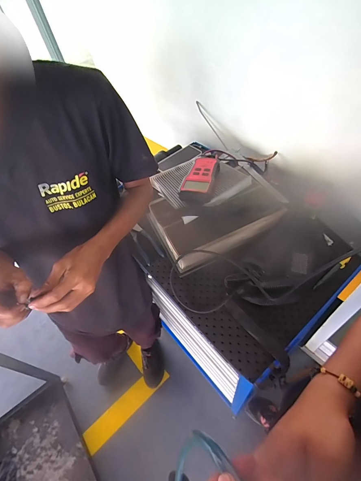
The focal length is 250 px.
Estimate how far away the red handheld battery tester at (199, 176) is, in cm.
65.6
